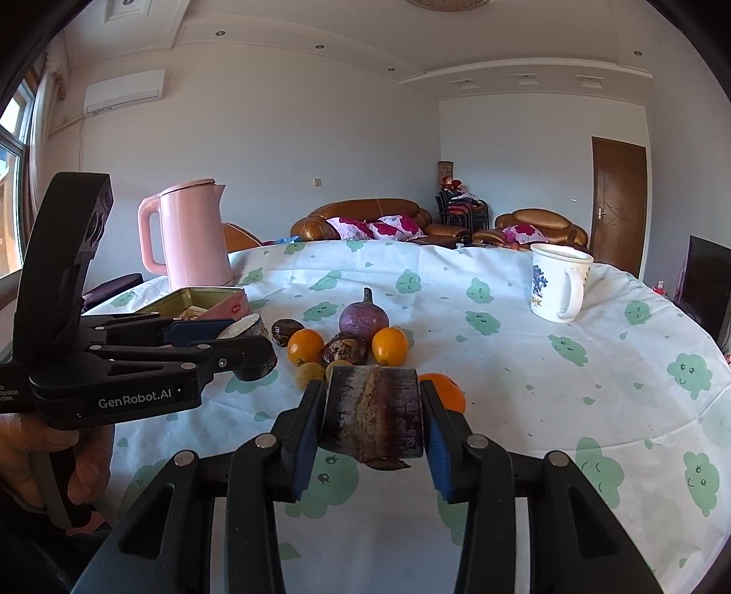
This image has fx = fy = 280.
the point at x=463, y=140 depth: 3787 millimetres
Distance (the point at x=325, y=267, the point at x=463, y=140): 4598 millimetres
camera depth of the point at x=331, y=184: 2981 millimetres
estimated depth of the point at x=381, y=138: 3270 millimetres
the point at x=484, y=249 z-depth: 472 millimetres
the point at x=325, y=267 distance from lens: 525 millimetres
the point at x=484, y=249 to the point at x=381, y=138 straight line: 3602 millimetres
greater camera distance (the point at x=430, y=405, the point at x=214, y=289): The point at x=214, y=289
